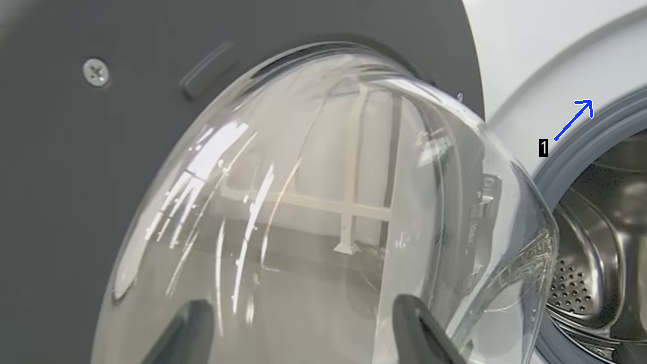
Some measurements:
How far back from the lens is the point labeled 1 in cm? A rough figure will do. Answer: 39 cm.
